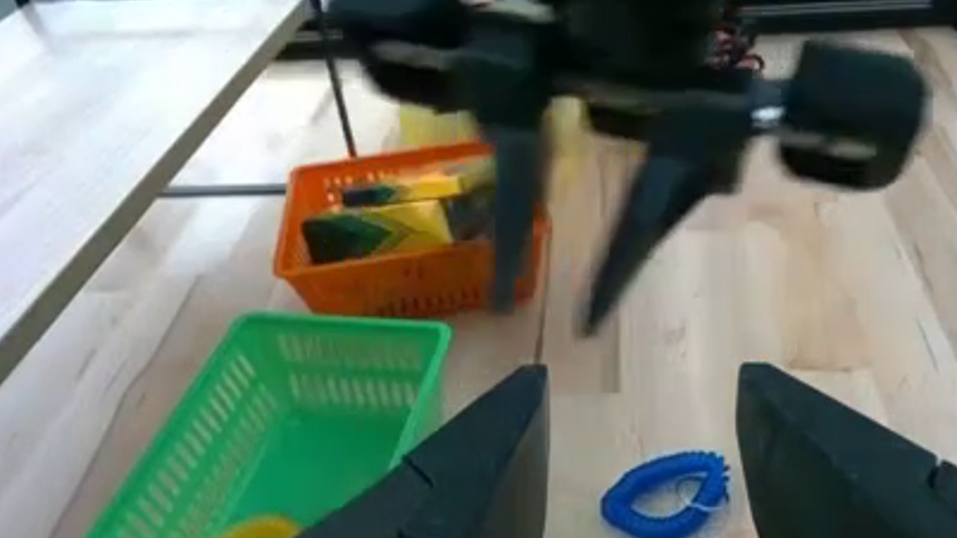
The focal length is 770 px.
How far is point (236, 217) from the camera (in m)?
0.556
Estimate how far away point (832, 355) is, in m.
0.418
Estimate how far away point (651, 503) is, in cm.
35.5
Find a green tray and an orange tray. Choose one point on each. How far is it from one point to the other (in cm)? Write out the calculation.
Green tray: at (310, 405), depth ≈ 40.3 cm
Orange tray: at (424, 284), depth ≈ 44.2 cm
Difference in the image plane ≈ 8.1 cm
Depth difference = 44.2 - 40.3 = 3.9 cm
Straight-line distance = √(difference in the image plane² + depth difference²) = √(8.1² + 3.9²) = 9.0 cm
